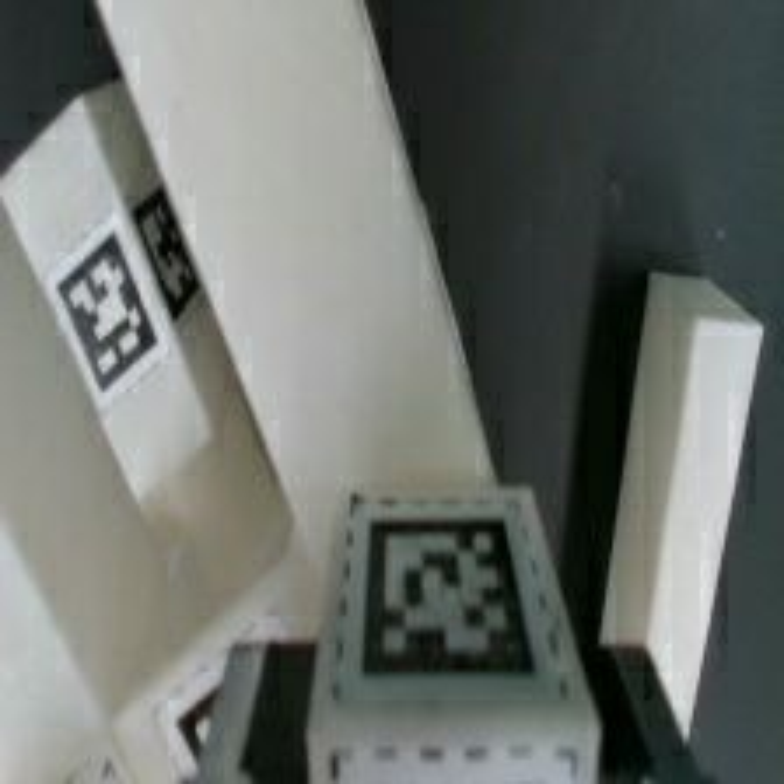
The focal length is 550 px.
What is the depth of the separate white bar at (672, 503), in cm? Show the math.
Real span ≈ 3.6 cm
Edges: (619, 496), (730, 511)
Apparent span = √((730 - 619)² + (511 - 496)²) = 112 px
Depth = focal length × real span / apparent span = 550 × 3.6 / 112 = 17.7 cm
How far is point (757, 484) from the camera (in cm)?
20.9
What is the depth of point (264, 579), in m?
0.095
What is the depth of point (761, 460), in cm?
20.6
